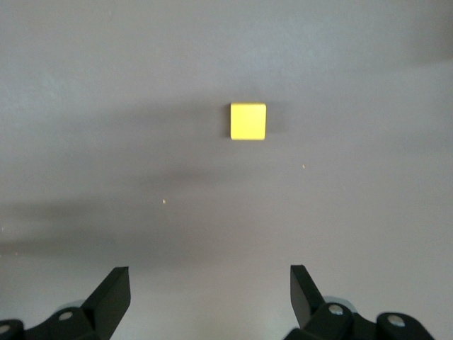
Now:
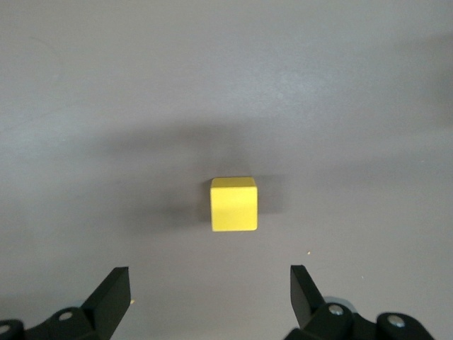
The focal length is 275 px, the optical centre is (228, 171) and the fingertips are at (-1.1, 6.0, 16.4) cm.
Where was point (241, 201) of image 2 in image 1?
[253, 114]
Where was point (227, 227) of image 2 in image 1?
[242, 135]
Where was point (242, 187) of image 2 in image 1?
[254, 104]
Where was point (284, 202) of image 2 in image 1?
[287, 124]
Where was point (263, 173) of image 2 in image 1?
[271, 100]
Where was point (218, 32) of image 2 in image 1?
out of view
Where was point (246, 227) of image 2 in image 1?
[256, 136]
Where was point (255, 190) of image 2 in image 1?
[264, 106]
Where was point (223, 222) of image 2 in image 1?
[239, 131]
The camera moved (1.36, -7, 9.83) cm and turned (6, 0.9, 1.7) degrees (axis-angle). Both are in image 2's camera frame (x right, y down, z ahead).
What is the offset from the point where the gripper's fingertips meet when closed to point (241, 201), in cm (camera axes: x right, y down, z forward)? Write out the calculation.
In image 1: (253, 114)
Lens distortion: small
With the camera's turn undone = (253, 114) rotated by (-6, -0.9, -1.7) degrees = (247, 143)
Parallax in y = 143 - 201 = -58 px
Pixels from centre = 143 - 171 = -28 px
Depth = (focal length · move down - pixels from centre · move ahead) / parallax = (275 · (-7) - (-28) · 9.83) / (-58) = (-1925 - (-275.24)) / (-58) = -1649.76 / (-58) = 28.4 cm
Right of the camera = (x - centre x) · depth / focal length = (241 - 228) · 28.4 / 275 = 1.3 cm
Down from the camera = (y - centre y) · depth / focal length = (201 - 171) · 28.4 / 275 = 3.1 cm
Offset = (right, down, depth) - fingertips = (1.3, 3.1, 28.4) - (-1.1, 6.0, 16.4) = (2.4, -2.9, 12.0) cm
Is that point where the fingertips would close? no
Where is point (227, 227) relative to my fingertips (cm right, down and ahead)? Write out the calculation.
In image 1: (242, 135)
Lens distortion: small
With the camera's turn undone = (242, 135) rotated by (-6, -0.9, -1.7) degrees = (237, 164)
Parallax in y = 164 - 227 = -63 px
Pixels from centre = 164 - 171 = -7 px
Depth = (focal length · move down - pixels from centre · move ahead) / parallax = (275 · (-7) - (-7) · 9.83) / (-63) = (-1925 - (-68.81)) / (-63) = -1856.19 / (-63) = 29.5 cm
Right of the camera = (x - centre x) · depth / focal length = (227 - 228) · 29.5 / 275 = -0.1 cm
Down from the camera = (y - centre y) · depth / focal length = (227 - 171) · 29.5 / 275 = 6.0 cm
Offset = (right, down, depth) - fingertips = (-0.1, 6.0, 29.5) - (-1.1, 6.0, 16.4) = (1.0, 0.0, 13.1) cm
Is that point where the fingertips would close? no
